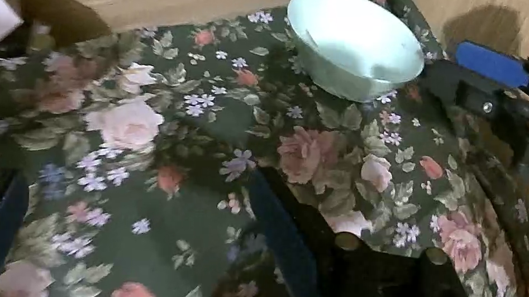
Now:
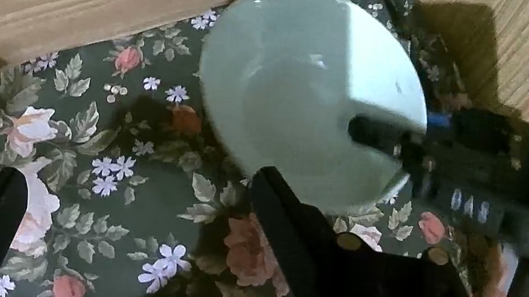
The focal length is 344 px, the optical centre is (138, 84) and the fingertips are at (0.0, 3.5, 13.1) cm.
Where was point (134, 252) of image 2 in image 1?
[217, 153]
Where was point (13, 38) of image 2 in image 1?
[123, 15]
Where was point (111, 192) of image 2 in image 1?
[199, 114]
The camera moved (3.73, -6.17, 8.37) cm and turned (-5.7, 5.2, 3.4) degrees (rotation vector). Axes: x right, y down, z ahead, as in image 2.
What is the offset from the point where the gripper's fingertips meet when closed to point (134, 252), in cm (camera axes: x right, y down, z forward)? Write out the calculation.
Match in image 1: (217, 153)
Lens distortion: too large to triangulate
Depth by eye ≈ 15.7 cm
Right of the camera ≈ -0.2 cm
Down from the camera ≈ 8.4 cm
From the fingertips = (right, down, depth) - fingertips = (-0.2, 8.4, 15.7) - (0.0, 3.5, 13.1) = (-0.2, 4.9, 2.6) cm
Between the fingers? no
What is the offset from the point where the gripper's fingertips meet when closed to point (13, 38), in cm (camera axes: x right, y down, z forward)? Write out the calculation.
Match in image 1: (123, 15)
Lens distortion: too large to triangulate
Depth by eye ≈ 22.1 cm
Right of the camera ≈ -8.4 cm
Down from the camera ≈ -3.1 cm
From the fingertips = (right, down, depth) - fingertips = (-8.4, -3.1, 22.1) - (0.0, 3.5, 13.1) = (-8.4, -6.6, 9.0) cm
Between the fingers? no
